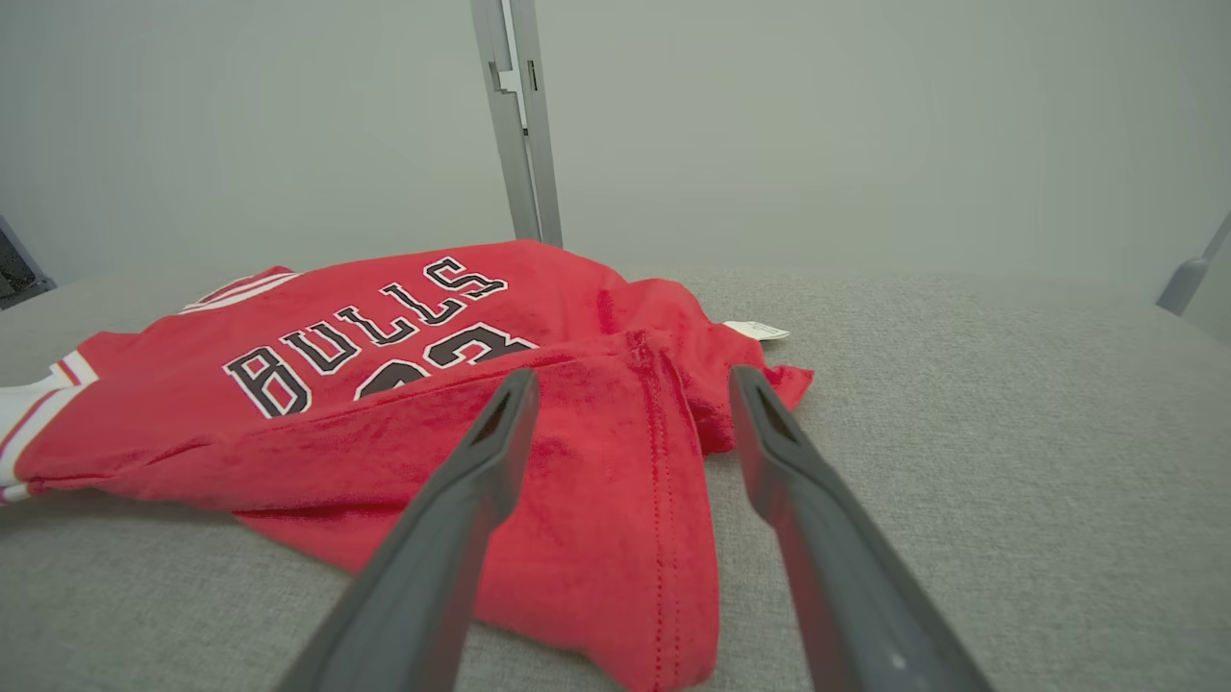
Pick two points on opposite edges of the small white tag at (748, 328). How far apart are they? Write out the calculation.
Actual size ~ 3.3 cm
Endpoints: (726, 321), (780, 338)
Size in the image = sqrt((780 - 726)**2 + (338 - 321)**2) = 57 px
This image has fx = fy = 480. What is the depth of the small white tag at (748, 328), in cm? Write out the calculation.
Depth = focal length * actual size / size in the image = 480 * 3.3 / 57 = 27.8 cm
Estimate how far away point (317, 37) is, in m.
0.615
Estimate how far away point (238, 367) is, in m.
0.254
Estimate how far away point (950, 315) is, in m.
0.310
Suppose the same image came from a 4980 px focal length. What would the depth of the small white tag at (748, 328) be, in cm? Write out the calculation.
Depth = focal length * actual size / size in the image = 4980 * 3.3 / 57 = 288.3 cm
